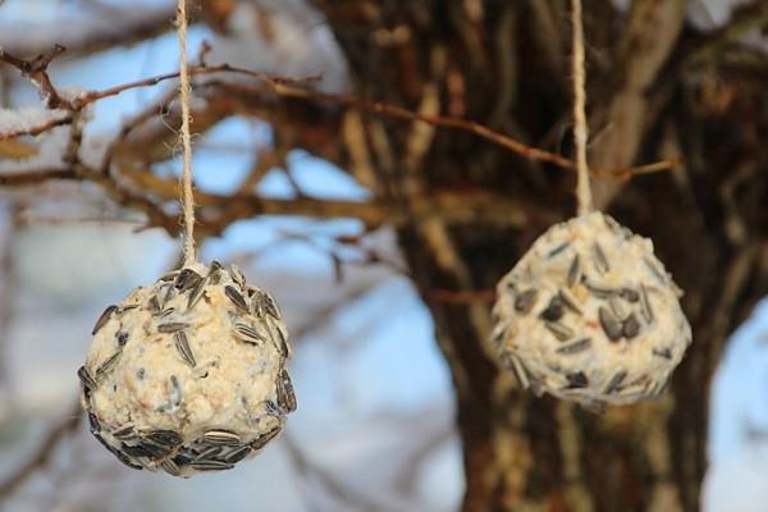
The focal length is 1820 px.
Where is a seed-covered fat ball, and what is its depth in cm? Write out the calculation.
Location: (188, 371)
Edges: (101, 443), (275, 305)
Size in the image = sqrt((275 - 101)^2 + (443 - 305)^2) = 222 px
True size ≈ 7.2 cm
Distance from the camera = focal length * true size / size in the image = 1820 * 7.2 / 222 = 59.0 cm
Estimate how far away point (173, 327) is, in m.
0.59
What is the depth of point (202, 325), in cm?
58.7
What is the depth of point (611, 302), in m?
0.65
